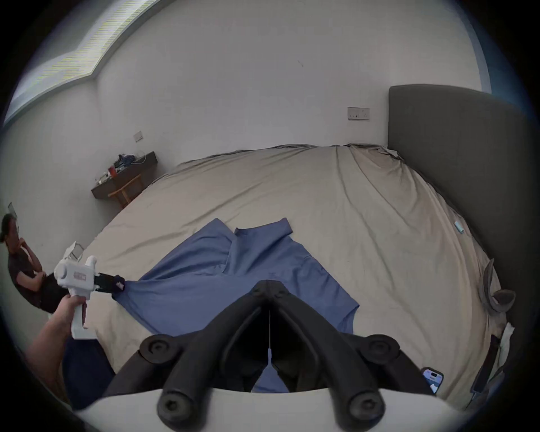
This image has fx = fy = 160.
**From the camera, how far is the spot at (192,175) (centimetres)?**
around 103.4 centimetres

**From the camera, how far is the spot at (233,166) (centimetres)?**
around 98.5 centimetres

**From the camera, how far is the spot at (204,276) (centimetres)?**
around 37.2 centimetres

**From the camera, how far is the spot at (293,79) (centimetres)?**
around 84.5 centimetres

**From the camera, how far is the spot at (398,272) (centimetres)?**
around 28.2 centimetres

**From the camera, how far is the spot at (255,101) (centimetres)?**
around 99.6 centimetres

